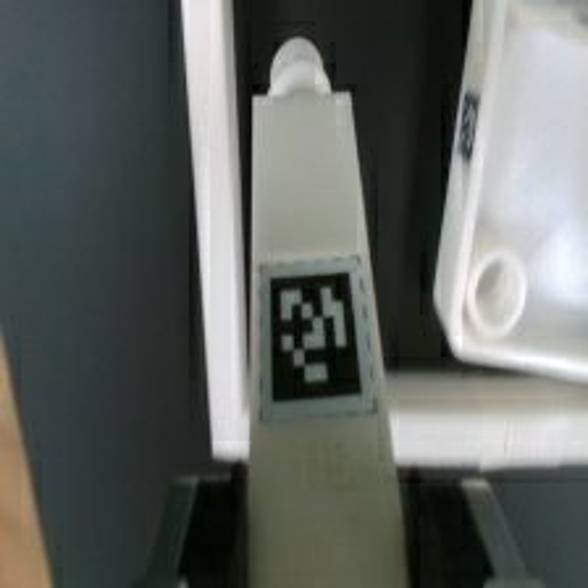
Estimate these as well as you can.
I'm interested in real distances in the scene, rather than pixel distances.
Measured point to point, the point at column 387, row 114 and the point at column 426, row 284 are 6.9 centimeters apart.
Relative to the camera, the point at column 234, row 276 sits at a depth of 24.2 centimeters.
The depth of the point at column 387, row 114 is 24.9 centimeters.
